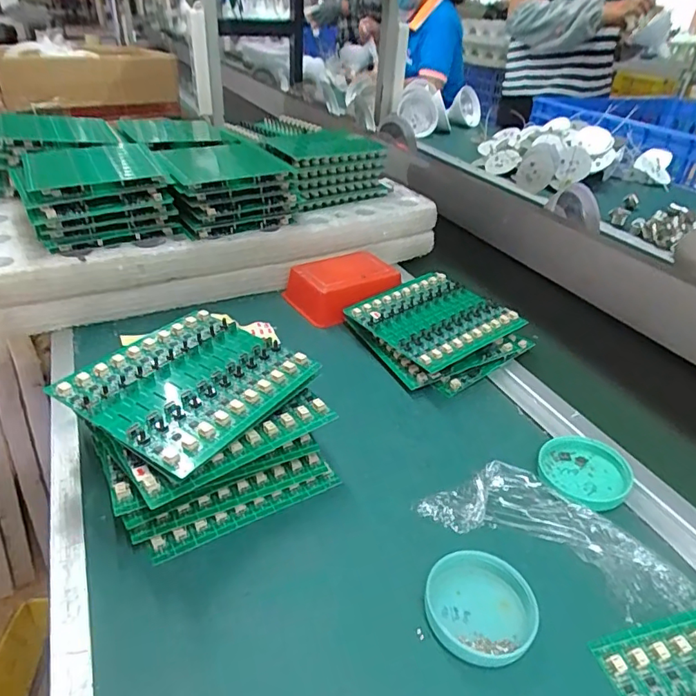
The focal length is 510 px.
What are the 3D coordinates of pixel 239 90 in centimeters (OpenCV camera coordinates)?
(-44.4, -105.3, 208.0)

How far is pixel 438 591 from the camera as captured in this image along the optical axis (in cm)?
31.4

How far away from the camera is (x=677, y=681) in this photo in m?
0.280

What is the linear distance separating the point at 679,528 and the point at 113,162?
695mm

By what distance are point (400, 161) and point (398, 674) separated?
34.08 inches

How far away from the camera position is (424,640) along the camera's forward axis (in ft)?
0.964

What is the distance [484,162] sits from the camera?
4.017ft

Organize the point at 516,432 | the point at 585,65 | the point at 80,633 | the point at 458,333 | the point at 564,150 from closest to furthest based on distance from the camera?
the point at 80,633 → the point at 516,432 → the point at 458,333 → the point at 564,150 → the point at 585,65

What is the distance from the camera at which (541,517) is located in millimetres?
368

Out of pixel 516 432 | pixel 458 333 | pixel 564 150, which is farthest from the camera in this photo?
pixel 564 150

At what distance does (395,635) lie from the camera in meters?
0.295

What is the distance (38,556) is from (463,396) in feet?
3.271

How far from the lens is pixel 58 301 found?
1.694ft

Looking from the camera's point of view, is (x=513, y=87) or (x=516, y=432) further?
(x=513, y=87)

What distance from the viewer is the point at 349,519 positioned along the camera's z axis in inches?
14.26

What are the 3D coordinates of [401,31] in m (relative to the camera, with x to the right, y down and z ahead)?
(0.158, -0.928, 1.490)

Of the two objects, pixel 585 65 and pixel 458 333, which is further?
pixel 585 65

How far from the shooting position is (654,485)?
0.386 m

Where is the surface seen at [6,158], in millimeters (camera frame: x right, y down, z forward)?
(-420, -233, 625)

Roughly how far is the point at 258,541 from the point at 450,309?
0.322m

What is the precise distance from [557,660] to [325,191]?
578 millimetres

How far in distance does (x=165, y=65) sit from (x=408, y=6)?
1.105 meters

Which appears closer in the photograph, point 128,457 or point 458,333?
point 128,457
